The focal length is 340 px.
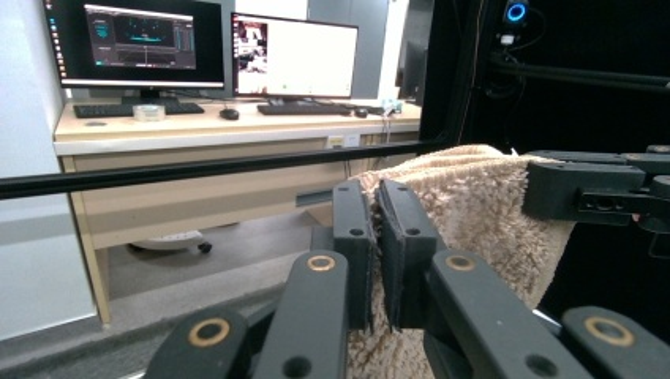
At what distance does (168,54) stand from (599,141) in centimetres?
162.0

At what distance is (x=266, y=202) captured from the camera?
4.850 ft

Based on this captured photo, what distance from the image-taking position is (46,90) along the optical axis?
997mm

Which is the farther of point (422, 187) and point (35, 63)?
point (35, 63)

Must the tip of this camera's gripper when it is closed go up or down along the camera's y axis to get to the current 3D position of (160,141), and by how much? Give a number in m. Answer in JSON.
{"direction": "up", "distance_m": 0.164}

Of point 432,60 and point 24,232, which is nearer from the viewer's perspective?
point 24,232

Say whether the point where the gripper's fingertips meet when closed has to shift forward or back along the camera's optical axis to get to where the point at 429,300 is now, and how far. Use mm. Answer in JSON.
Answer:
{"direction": "back", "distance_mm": 38}

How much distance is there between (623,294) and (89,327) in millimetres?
1827

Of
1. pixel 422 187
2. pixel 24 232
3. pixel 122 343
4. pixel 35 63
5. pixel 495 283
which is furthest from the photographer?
pixel 122 343

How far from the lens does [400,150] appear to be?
4.227 feet

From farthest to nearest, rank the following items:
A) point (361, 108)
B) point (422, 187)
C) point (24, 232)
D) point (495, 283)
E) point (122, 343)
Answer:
point (361, 108) → point (122, 343) → point (24, 232) → point (422, 187) → point (495, 283)

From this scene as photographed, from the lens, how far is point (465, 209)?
150 mm

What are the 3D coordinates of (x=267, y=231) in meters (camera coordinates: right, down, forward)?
(-0.393, 0.241, 1.991)

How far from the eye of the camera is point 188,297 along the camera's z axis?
144.0 cm

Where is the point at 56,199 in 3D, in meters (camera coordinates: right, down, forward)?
(-0.849, 0.030, 1.032)

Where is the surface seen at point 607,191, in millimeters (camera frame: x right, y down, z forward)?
(109, 1, 137)

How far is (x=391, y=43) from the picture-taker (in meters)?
3.29

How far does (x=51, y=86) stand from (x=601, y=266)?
6.200 ft

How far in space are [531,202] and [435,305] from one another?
0.339ft

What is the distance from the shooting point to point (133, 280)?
151.0 centimetres

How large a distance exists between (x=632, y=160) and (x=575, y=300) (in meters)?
1.37

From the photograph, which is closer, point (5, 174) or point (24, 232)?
point (5, 174)

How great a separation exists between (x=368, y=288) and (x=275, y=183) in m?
1.41

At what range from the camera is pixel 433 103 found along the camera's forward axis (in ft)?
4.41

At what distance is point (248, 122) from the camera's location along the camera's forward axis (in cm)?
134.0

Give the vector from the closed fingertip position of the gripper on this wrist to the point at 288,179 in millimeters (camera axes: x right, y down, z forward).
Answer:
(-214, -53, 1378)

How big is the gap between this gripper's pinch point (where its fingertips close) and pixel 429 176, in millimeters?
36
